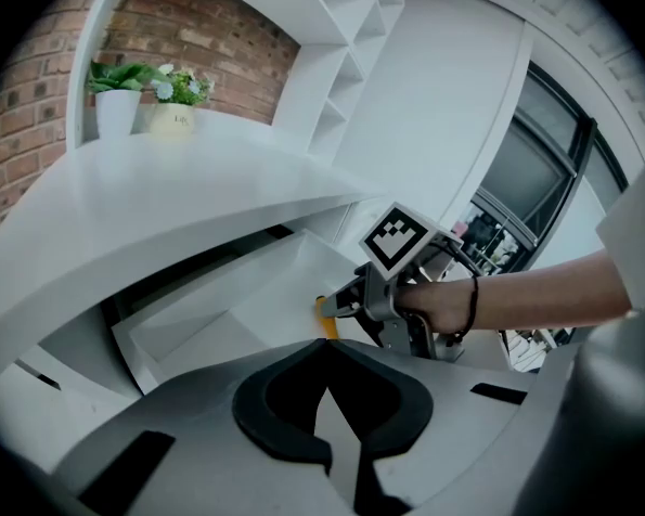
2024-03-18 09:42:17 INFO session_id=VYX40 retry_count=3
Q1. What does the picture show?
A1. A wide-angle gripper camera view shows a person's hand holding another gripper device at an open white drawer under a white desk.

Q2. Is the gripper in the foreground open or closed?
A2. Slightly open at most; its tips look nearly together.

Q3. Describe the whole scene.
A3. A white desk with an open drawer stands near a brick-patterned wall, with two potted plants on top and white shelves behind. A person's arm with a dark wristband reaches in from the right, holding a gripper device with a black and white square marker, near something yellow-orange at the drawer. Black gripper jaws are in the foreground, and a dark-framed window is on the right.

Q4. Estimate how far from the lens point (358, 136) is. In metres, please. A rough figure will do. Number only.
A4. 0.94

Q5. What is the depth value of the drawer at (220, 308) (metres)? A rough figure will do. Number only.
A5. 0.21

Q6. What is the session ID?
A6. VYX40

